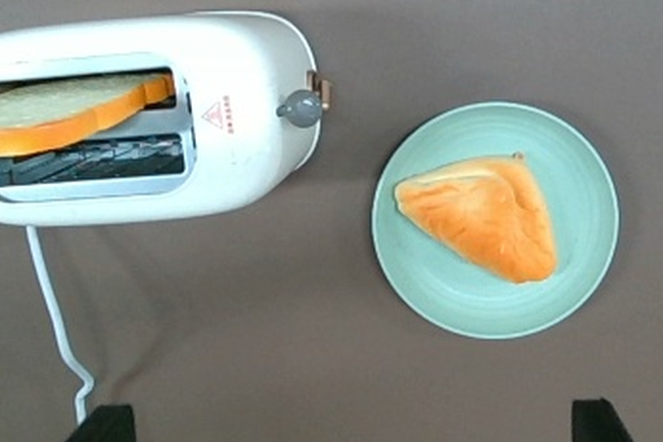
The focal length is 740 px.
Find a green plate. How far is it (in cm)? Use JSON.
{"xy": [451, 293], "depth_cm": 62.6}
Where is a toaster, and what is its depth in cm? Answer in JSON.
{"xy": [209, 150], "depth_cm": 46.0}
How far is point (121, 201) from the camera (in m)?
0.47
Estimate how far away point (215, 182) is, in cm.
46.4
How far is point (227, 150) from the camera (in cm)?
45.9
